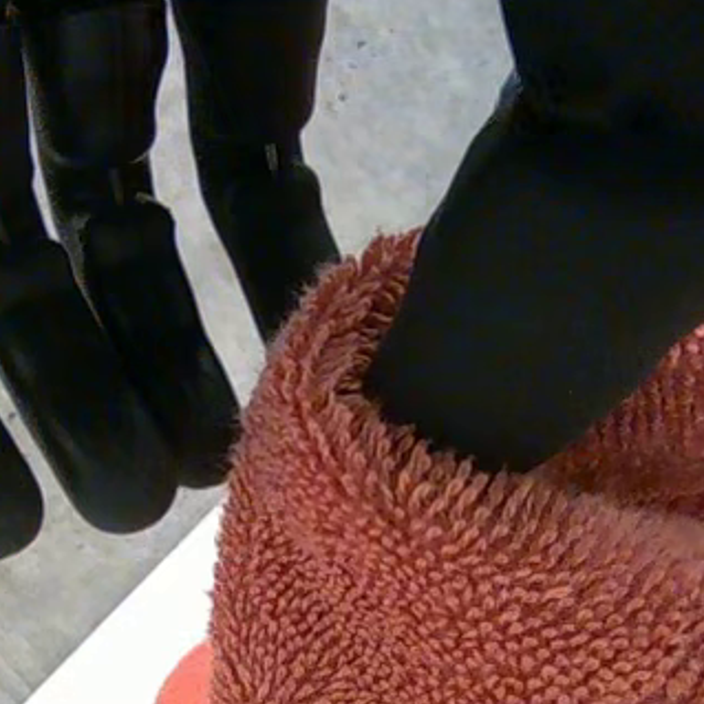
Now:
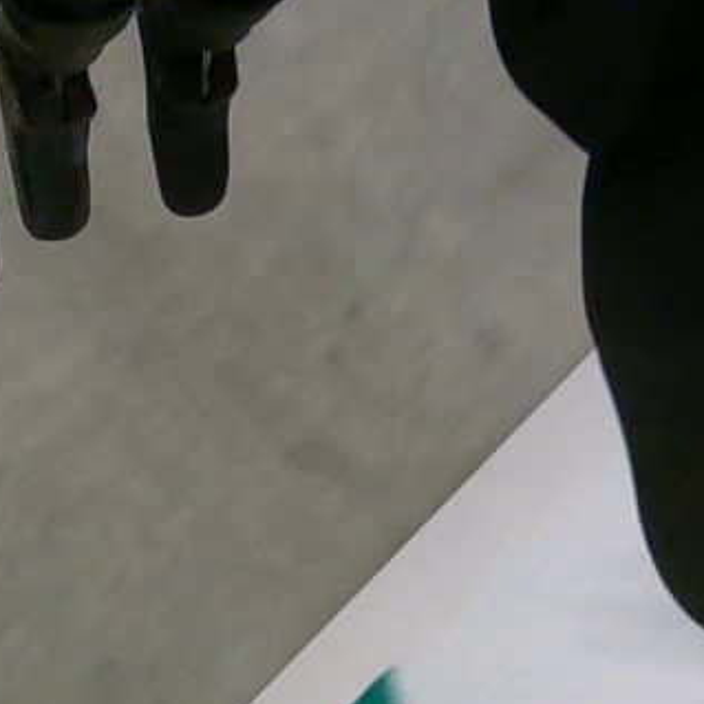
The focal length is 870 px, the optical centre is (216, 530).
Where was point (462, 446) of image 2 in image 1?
[127, 560]
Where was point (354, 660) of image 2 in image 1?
out of view
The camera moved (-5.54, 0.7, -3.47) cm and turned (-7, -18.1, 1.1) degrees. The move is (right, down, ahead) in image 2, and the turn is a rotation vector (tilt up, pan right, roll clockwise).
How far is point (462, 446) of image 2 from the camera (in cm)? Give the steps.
Match in image 1: (127, 560)
Lens distortion: small
With the camera's turn undone = (127, 560) rotated by (7, 18.1, -1.1) degrees = (405, 451)
Shift in x = 405 − 462 = -57 px
Pixels from centre = 405 − 216 = 189 px
Depth = (focal length × move right − pixels from centre × move ahead) ÷ shift = (870 × (-5.54) − 189 × (-3.47)) ÷ (-57) = (-4819.8 − (-655.83)) ÷ (-57) = -4163.97 ÷ (-57) = 73.1 cm
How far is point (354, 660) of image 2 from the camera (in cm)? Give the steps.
Match in image 1: out of view, so can't triangulate
Depth by eye ≈ 59.0 cm
